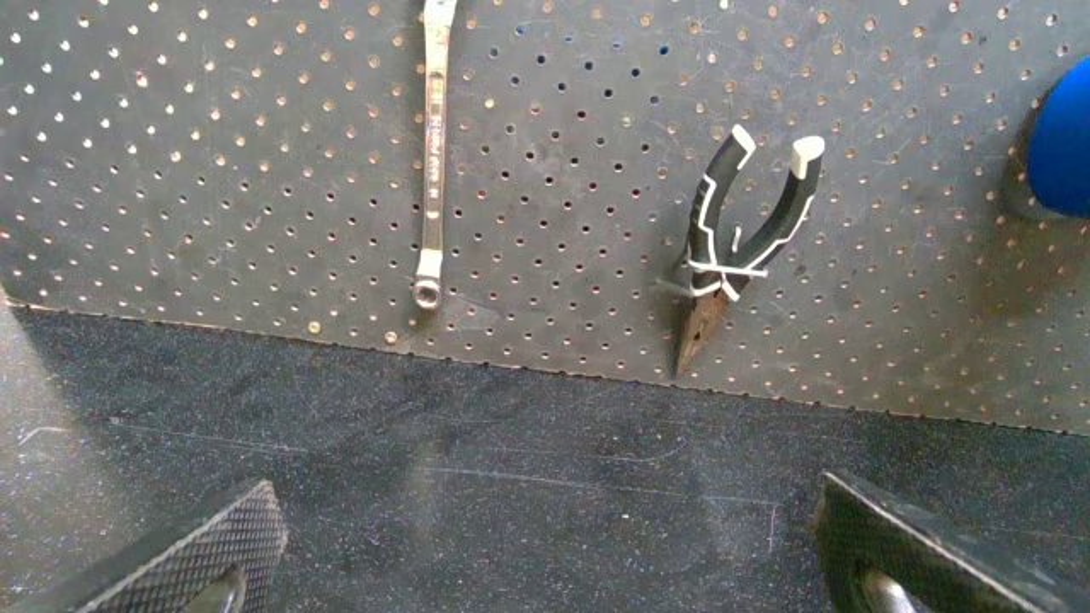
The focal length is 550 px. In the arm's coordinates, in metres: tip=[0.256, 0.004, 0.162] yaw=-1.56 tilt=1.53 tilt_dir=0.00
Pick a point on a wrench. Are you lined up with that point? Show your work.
Wrench: at (435, 155)
Where the gripper would land if it went straight down: below the image
Offset right in the image ~ -0.064 m
Offset up in the image ~ 0.256 m
Image right, in the arm's axes = (cos(yaw), sin(yaw)) = (cos(-1.56), sin(-1.56)) = (0.011, -1.000)
Image up, in the arm's axes = (-sin(yaw), cos(yaw)) = (1.000, 0.011)
Move = offset right * image right + offset up * image up = -0.064 * (0.011, -1.000) + 0.256 * (1.000, 0.011) = (0.255, 0.067) m
New position = tip + move = (0.256, 0.004) + (0.255, 0.067) = (0.511, 0.071) m
Distance to move = sqrt(0.255**2 + 0.067**2) = 0.264 m
Lined up (within 0.02 m)? 0.264 >= 0.02, so no
